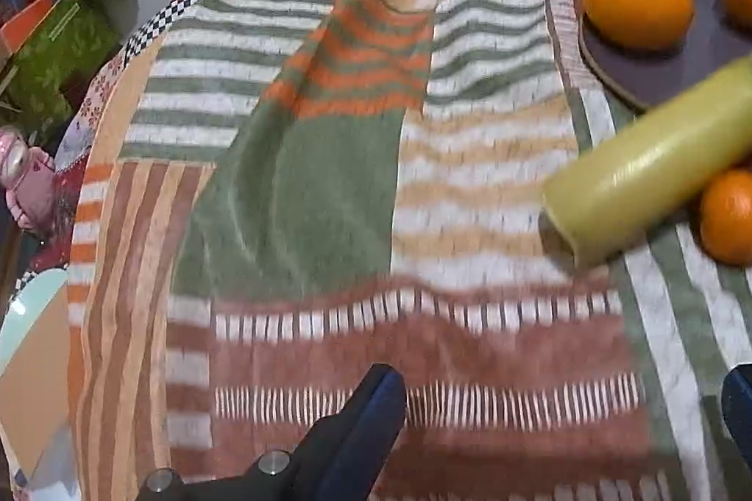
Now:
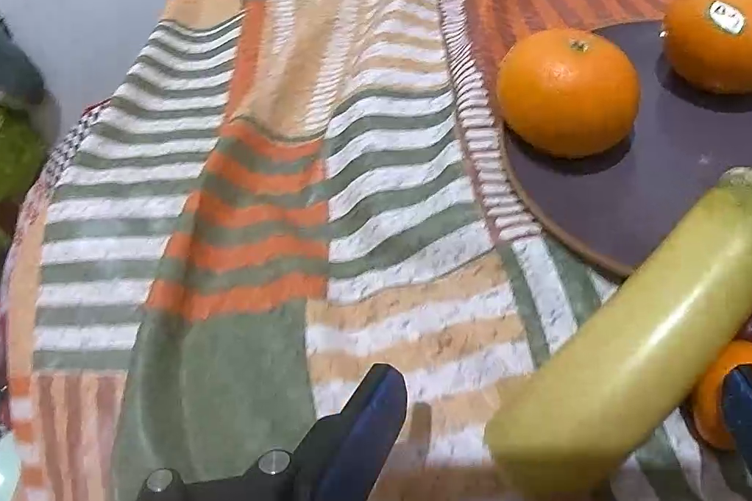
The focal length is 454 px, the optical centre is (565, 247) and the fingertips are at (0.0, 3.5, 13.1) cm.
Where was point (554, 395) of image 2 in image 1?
[585, 173]
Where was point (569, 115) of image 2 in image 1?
[635, 12]
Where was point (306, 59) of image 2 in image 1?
out of view
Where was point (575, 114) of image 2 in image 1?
[639, 12]
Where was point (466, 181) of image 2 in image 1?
[549, 48]
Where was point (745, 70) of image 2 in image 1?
out of view
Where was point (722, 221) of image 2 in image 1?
[737, 77]
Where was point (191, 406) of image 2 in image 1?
[283, 177]
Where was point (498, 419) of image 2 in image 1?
[543, 190]
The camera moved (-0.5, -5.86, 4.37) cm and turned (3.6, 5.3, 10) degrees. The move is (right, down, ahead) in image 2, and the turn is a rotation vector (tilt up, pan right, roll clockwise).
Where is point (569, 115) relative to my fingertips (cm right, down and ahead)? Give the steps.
In image 1: (635, 12)
Lens distortion: too large to triangulate
Depth: about 17.6 cm
Right of the camera: about 0.2 cm
Down from the camera: about -5.3 cm
Offset = (right, down, depth) - fingertips = (0.2, -5.3, 17.6) - (0.0, 3.5, 13.1) = (0.2, -8.8, 4.5) cm
Between the fingers? no
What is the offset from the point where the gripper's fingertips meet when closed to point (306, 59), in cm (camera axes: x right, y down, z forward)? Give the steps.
In image 1: out of view, so can't triangulate
Depth: about 24.1 cm
Right of the camera: about -16.9 cm
Down from the camera: about -12.2 cm
Offset = (right, down, depth) - fingertips = (-16.9, -12.2, 24.1) - (0.0, 3.5, 13.1) = (-16.9, -15.7, 11.0) cm
Between the fingers? no
